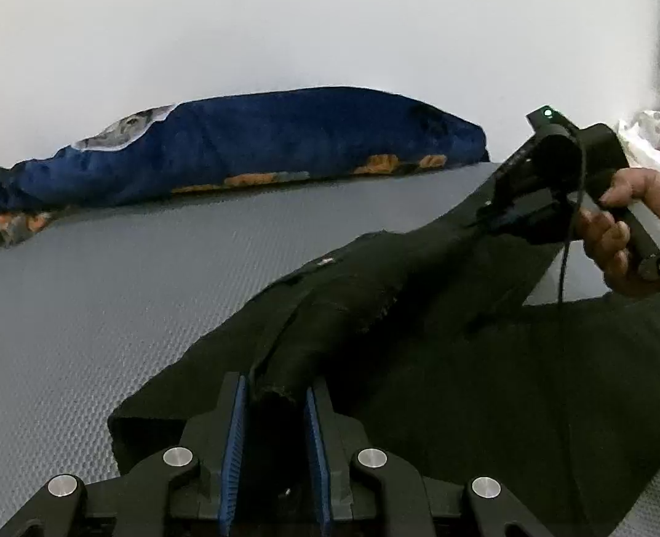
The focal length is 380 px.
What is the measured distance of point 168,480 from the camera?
64 millimetres

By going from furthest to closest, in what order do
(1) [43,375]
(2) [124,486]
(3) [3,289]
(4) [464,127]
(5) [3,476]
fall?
1. (4) [464,127]
2. (3) [3,289]
3. (1) [43,375]
4. (5) [3,476]
5. (2) [124,486]

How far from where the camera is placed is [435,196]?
51.7cm

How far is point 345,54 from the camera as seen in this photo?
48.0 cm

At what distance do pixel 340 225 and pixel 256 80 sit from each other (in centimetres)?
23.5

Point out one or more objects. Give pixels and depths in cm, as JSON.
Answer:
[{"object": "grey textured mat", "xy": [25, 331], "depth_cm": 26.2}, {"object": "folded blue blanket", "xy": [222, 146], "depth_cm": 40.6}]

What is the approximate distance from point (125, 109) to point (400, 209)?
0.39 metres

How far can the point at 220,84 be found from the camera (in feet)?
1.48

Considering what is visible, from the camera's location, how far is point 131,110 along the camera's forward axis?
0.43m

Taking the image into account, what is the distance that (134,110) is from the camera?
428mm

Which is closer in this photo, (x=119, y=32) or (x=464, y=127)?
(x=119, y=32)

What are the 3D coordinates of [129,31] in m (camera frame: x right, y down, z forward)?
(-0.234, -0.303, 0.357)

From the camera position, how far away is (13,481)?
0.16 meters

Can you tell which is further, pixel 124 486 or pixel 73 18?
pixel 73 18

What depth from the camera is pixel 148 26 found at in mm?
363

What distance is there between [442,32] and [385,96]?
0.17m

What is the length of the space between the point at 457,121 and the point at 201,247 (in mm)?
429

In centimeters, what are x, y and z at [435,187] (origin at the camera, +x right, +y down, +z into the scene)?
(15.8, -11.8, 53.7)
